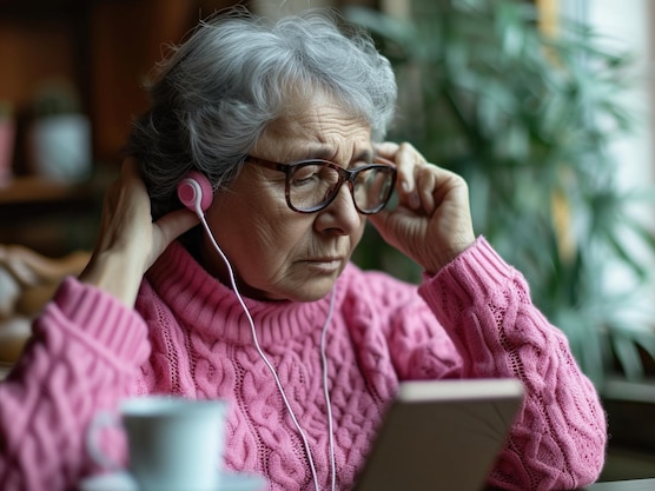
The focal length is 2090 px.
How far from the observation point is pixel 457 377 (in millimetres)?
3312

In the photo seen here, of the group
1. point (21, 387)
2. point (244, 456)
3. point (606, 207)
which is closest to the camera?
point (21, 387)

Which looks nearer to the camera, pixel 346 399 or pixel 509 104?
pixel 346 399

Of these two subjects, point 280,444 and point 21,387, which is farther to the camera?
point 280,444

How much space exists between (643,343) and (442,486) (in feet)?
9.06

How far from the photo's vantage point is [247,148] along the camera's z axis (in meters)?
2.96

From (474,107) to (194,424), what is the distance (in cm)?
345

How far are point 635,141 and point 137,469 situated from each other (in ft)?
12.8

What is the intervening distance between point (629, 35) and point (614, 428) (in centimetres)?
120

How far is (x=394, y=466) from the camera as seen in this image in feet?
7.02

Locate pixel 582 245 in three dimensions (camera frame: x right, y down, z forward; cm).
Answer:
(61, 0, 501)

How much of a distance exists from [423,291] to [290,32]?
445 millimetres

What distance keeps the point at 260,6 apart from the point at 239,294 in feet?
9.92

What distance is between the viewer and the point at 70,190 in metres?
6.35

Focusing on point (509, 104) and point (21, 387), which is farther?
point (509, 104)

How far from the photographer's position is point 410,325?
136 inches

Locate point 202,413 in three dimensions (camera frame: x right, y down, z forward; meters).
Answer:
(-0.11, 0.15, 1.83)

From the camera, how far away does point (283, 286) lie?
10.0 feet

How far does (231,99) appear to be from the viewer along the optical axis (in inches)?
116

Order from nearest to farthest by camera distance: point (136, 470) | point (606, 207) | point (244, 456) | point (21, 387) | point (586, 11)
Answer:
point (136, 470) < point (21, 387) < point (244, 456) < point (606, 207) < point (586, 11)

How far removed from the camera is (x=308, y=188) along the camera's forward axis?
9.83 ft

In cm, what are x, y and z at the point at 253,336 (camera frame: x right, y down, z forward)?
(-11, 13, 305)

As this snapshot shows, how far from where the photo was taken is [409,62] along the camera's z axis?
533 cm
